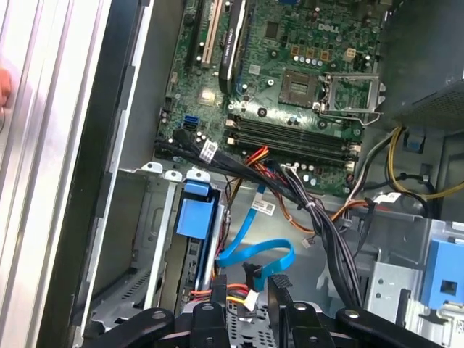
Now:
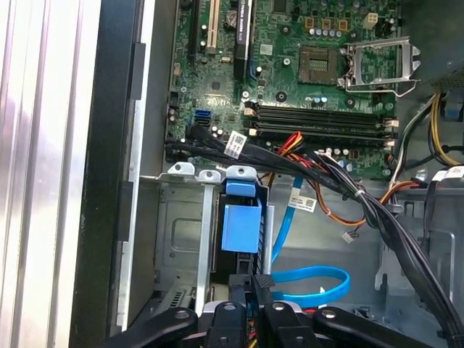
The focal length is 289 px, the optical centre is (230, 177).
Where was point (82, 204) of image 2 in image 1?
[71, 185]
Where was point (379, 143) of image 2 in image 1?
[341, 164]
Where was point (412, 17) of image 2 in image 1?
[388, 55]
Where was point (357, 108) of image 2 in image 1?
[328, 130]
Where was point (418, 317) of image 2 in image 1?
hidden
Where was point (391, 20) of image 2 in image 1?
[367, 57]
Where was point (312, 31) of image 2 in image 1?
[296, 58]
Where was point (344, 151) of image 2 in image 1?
[310, 167]
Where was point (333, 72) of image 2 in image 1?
[310, 96]
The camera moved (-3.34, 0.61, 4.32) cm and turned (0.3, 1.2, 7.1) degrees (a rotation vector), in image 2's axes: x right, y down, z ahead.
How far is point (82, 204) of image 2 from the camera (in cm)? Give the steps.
Match in image 1: (71, 185)
Lens distortion: small
Without the rotation = (71, 185) rotated by (-0.3, -1.2, -7.1) degrees = (65, 207)
Disparity in x = 65 - 82 = -17 px
Pixels from centre = 65 - 230 = -165 px
Depth = (focal length × move right - pixels from centre × move ahead) / disparity = (289 × (-3.34) - (-165) × 4.32) / (-17) = (-965.26 - (-712.8)) / (-17) = -252.46 / (-17) = 14.9 cm
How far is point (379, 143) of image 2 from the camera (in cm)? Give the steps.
Match in image 1: (341, 164)
Lens distortion: small
Without the rotation = (341, 164) rotated by (-0.3, -1.2, -7.1) degrees = (332, 152)
Disparity in x = 332 - 379 = -47 px
Pixels from centre = 332 - 230 = 102 px
Depth = (focal length × move right - pixels from centre × move ahead) / disparity = (289 × (-3.34) - 102 × 4.32) / (-47) = (-965.26 - 440.64) / (-47) = -1405.9 / (-47) = 29.9 cm
